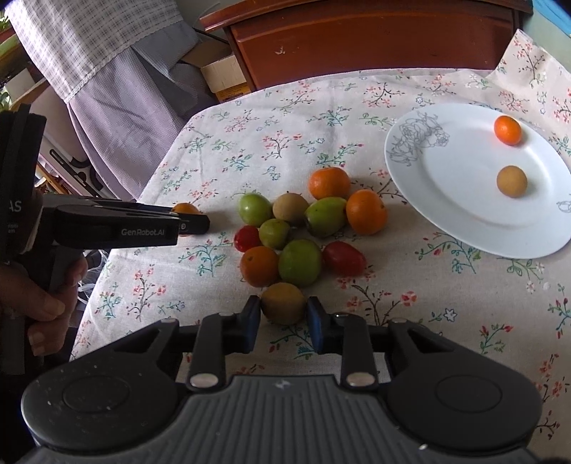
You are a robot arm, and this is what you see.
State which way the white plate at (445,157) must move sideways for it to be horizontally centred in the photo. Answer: left
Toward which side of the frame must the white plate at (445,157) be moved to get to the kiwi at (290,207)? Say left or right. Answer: left
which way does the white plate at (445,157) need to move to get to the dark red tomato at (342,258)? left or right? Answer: left
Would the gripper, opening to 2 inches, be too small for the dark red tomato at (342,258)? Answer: no
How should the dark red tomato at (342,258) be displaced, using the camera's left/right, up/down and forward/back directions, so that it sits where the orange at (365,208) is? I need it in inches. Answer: 0.7 inches to the right, 1.3 inches up, 0.1 inches forward
